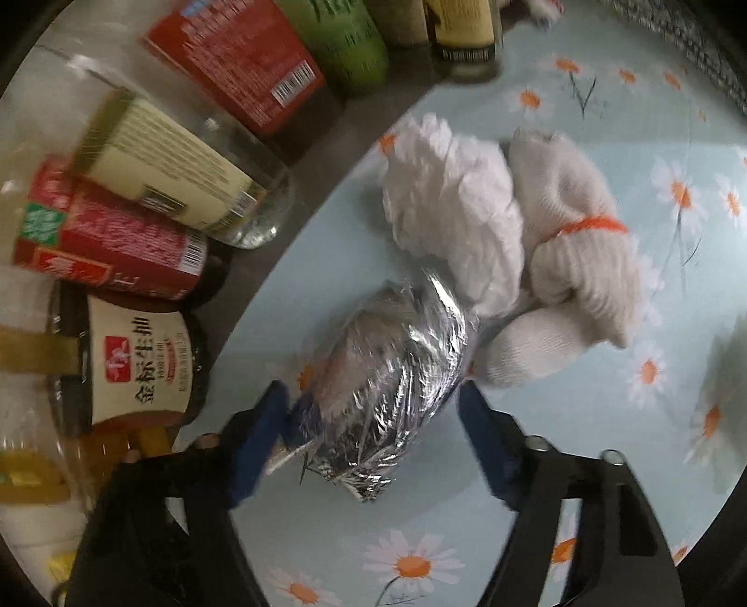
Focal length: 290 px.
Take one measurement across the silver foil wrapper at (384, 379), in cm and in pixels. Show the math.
True size ≈ 4.7 cm
Edge pixels: (335, 345), (434, 414)
Size in the image = sqrt((434 - 335)^2 + (414 - 345)^2) = 121 px
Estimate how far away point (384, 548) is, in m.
0.132
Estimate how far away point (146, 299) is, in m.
0.142
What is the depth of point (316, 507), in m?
0.147
